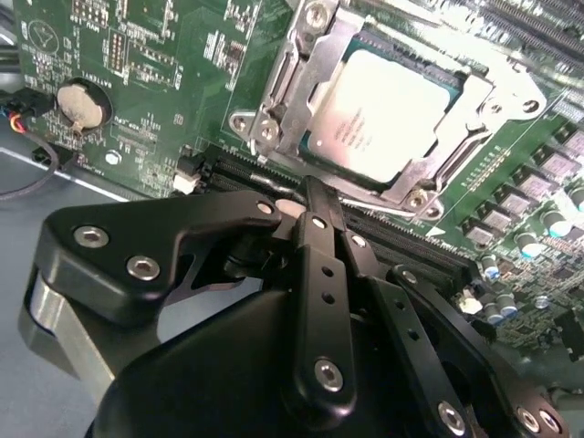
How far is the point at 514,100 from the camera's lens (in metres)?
0.126

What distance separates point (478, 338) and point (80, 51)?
0.178 metres

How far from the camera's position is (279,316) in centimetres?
8.2

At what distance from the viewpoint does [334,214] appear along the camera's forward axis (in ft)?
0.450

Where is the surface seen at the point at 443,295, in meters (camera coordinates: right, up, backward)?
(0.079, -0.040, -0.186)

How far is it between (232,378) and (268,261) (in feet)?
0.173

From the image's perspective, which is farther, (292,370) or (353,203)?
(353,203)

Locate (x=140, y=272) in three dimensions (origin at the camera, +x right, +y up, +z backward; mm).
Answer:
(-29, -11, -69)

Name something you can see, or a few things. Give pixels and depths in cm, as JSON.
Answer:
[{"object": "coin battery", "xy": [81, 103], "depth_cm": 15.3}, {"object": "cpu", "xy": [383, 123], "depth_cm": 13.5}, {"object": "metal-framed socket", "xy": [273, 101], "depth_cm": 13.8}]

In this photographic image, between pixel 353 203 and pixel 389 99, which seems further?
pixel 353 203

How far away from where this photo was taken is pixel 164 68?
14.4 cm

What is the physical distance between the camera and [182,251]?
3.47 inches

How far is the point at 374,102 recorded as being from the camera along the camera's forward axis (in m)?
0.130

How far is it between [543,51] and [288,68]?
0.276 ft

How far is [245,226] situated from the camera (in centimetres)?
10.2

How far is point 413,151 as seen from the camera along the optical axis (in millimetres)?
141

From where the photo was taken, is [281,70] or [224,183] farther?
[224,183]

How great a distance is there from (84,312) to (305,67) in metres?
0.103
